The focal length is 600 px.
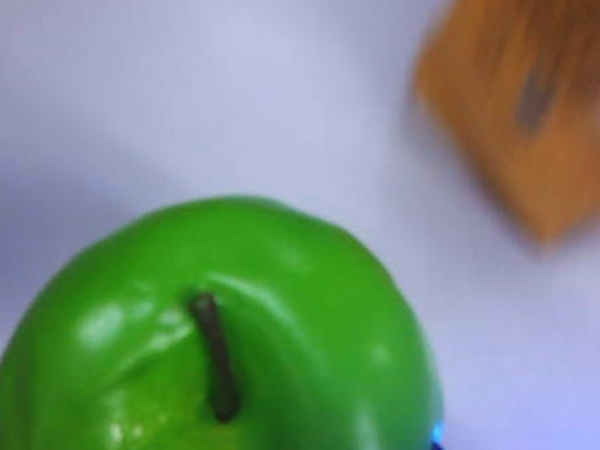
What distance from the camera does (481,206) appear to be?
273mm

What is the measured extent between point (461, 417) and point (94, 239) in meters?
0.162

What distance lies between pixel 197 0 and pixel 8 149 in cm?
11.6

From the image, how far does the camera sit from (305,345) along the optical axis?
0.085 metres

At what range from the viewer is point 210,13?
0.293 metres

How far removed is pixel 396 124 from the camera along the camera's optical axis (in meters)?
0.283

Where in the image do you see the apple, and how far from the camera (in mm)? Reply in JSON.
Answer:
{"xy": [217, 372], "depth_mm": 86}

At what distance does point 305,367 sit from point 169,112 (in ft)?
0.687

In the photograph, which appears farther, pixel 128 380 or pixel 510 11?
pixel 510 11

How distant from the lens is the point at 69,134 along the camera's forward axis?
0.262m

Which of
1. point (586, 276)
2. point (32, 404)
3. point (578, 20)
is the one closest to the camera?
point (32, 404)

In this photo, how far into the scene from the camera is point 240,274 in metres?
0.089

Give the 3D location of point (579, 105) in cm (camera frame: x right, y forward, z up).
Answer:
(9.0, 19.9, 3.9)

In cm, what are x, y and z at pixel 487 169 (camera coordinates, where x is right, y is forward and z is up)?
(7.8, 25.6, 2.3)

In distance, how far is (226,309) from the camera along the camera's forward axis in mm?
87

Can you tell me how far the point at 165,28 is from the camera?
0.941 feet

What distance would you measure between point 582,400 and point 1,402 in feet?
0.744

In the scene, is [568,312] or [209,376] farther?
[568,312]
